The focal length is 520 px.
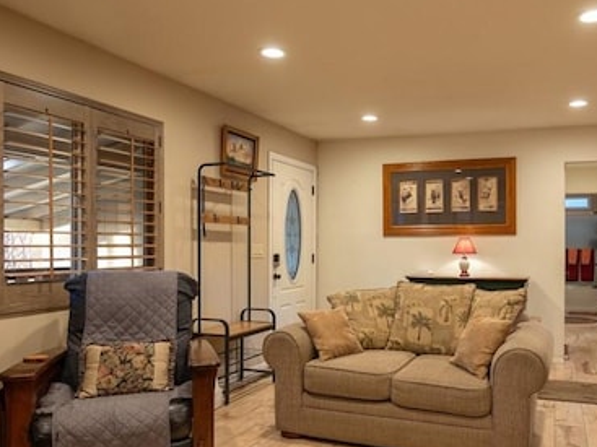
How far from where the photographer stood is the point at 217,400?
3966mm

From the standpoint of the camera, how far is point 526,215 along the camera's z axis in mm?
5102

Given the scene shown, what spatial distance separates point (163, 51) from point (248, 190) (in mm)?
1644

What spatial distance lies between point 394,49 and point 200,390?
2246mm

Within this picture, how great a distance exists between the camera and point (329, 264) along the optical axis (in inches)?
242

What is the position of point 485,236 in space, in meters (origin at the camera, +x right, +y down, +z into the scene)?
(2.02, 0.14, 5.31)

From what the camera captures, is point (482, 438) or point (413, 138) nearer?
point (482, 438)

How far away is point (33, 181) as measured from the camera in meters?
3.10

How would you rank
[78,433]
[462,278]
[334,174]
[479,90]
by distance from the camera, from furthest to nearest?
[334,174] → [462,278] → [479,90] → [78,433]

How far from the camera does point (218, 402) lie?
3.96 metres

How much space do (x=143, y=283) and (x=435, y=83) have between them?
2450mm

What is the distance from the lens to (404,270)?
5.74 m

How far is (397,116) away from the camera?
4.88 m

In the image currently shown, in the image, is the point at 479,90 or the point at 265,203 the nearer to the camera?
the point at 479,90

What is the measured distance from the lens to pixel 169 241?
13.1 ft

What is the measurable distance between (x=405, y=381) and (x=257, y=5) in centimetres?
215

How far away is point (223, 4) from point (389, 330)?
2.25m

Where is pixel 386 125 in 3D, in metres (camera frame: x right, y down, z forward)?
(0.93, -1.01, 5.33)

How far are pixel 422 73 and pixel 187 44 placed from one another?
154 cm

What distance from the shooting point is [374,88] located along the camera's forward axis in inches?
159

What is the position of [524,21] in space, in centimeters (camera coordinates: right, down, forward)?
(121, -108, 266)

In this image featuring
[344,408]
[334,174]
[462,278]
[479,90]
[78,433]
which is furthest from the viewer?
[334,174]
